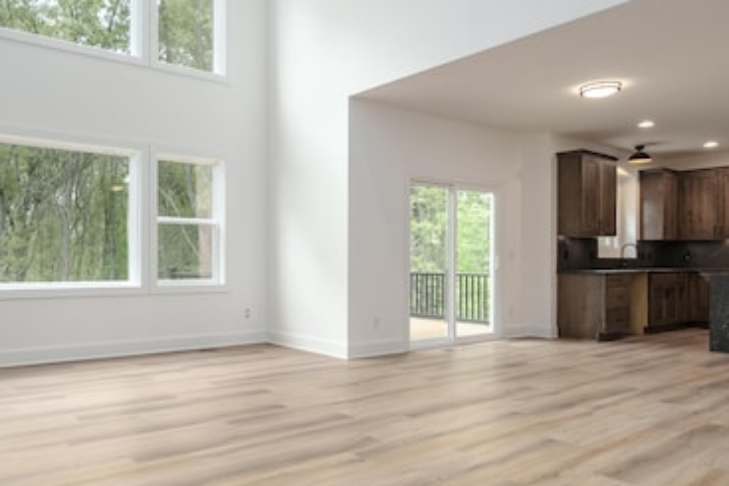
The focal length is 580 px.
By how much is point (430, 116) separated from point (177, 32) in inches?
118

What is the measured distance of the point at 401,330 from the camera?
6.44 metres

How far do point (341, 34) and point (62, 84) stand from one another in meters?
2.83

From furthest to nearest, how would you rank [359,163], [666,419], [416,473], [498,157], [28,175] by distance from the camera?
[498,157] > [359,163] > [28,175] > [666,419] > [416,473]

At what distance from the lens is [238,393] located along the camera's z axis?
164 inches

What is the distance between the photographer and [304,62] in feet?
21.3

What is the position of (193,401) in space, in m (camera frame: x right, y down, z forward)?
(-1.20, 1.11, 3.86)

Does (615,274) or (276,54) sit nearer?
(276,54)

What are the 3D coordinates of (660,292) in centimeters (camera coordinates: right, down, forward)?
(418, 75, 933)

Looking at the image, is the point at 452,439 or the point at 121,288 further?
the point at 121,288

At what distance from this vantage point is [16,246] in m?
4.97

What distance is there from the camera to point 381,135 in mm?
6321

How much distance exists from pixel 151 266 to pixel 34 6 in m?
2.77

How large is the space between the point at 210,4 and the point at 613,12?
4294 mm

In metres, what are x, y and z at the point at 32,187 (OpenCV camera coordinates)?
(-3.17, -0.54, 5.10)

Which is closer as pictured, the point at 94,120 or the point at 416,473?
the point at 416,473

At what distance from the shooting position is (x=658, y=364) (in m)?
6.21

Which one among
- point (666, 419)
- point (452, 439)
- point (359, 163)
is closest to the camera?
point (452, 439)

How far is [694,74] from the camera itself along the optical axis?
5.81 m

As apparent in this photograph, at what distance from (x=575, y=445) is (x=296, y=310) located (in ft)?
12.1

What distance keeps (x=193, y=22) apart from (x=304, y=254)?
2.92 meters

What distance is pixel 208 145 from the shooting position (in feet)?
20.7

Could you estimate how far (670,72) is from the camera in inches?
225
